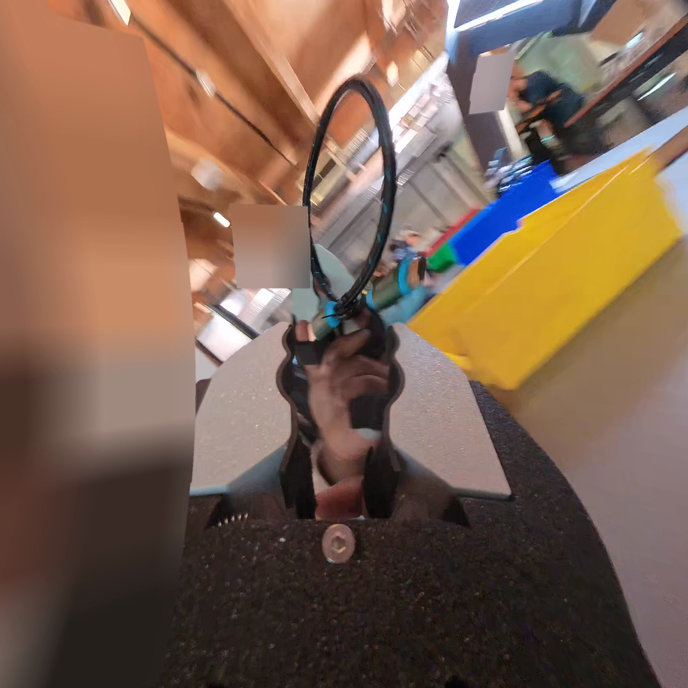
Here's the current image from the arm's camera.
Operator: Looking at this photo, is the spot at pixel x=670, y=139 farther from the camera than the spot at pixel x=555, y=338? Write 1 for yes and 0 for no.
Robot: 1
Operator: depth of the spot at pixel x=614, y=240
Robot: 0.306 meters.
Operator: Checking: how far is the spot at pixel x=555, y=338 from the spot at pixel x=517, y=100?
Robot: 4.864 meters.
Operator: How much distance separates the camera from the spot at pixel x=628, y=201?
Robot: 0.300 meters.
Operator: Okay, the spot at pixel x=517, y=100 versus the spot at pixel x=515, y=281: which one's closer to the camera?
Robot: The spot at pixel x=515, y=281.
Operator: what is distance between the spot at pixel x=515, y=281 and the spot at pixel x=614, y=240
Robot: 0.115 meters.
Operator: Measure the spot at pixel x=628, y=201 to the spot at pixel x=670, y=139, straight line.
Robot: 0.376 meters.
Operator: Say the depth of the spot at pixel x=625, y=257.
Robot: 0.310 meters.
